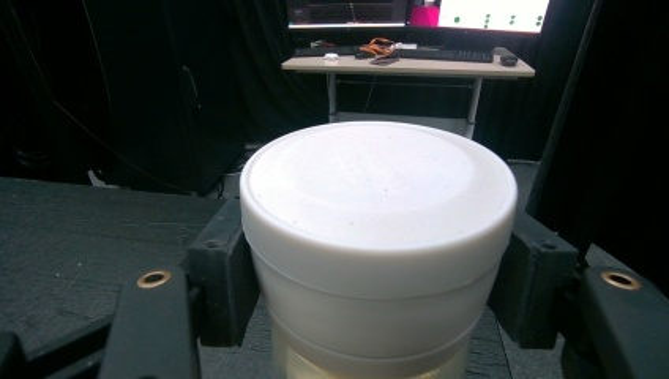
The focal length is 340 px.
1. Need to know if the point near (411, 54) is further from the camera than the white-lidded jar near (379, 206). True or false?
true
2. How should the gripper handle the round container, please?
Grip both sides gently and keep it upright.
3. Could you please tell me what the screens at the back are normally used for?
Displaying images and information from a computer.
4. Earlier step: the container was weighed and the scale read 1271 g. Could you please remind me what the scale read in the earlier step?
It read 1271 g.
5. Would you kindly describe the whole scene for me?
A white-lidded round container is in the foreground, between the two dark jaws of a gripper. Behind it is a light-topped desk with cables and other items on it, and lit screens above. The surroundings are mostly dark, with black curtain-like material and a dark surface below.
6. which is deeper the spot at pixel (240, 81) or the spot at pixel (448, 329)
the spot at pixel (240, 81)
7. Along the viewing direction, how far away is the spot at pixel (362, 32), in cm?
about 161 cm
